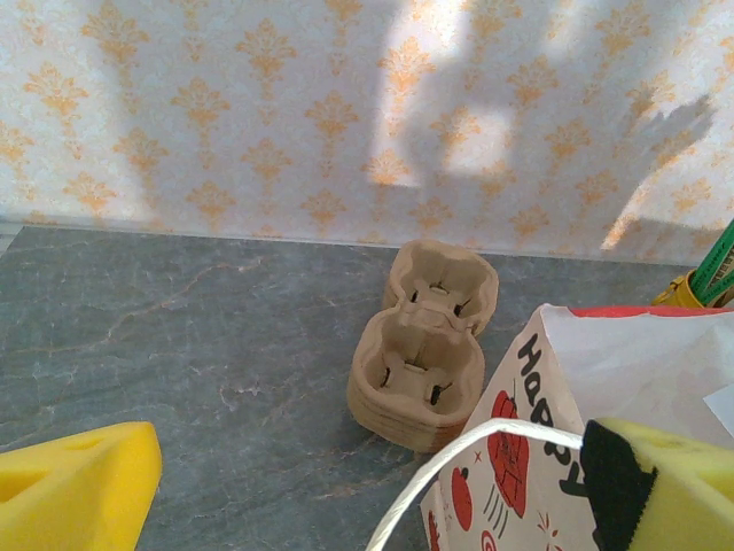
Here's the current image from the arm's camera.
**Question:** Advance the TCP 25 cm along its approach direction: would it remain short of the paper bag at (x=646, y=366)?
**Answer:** no

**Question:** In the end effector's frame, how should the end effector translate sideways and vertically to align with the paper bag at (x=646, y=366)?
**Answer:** 140 mm right, 66 mm down.

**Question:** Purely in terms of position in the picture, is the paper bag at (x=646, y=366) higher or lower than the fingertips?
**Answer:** Higher.

